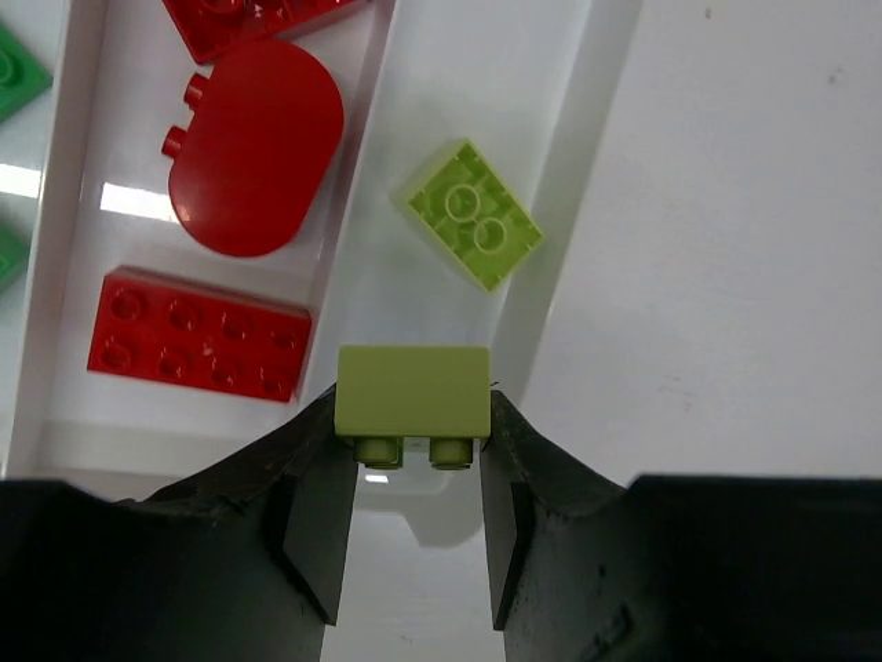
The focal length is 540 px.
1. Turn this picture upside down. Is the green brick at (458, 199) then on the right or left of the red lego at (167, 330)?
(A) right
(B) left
(B) left
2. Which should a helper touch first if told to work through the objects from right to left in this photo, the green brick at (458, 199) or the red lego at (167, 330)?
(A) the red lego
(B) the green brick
(B) the green brick
